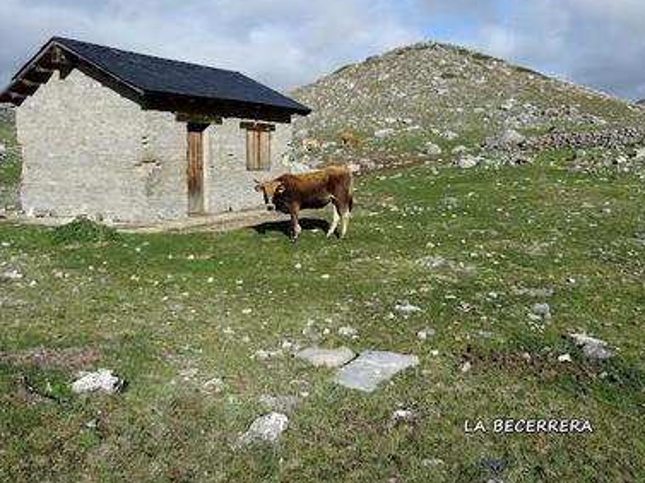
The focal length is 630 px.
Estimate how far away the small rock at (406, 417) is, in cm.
728.9
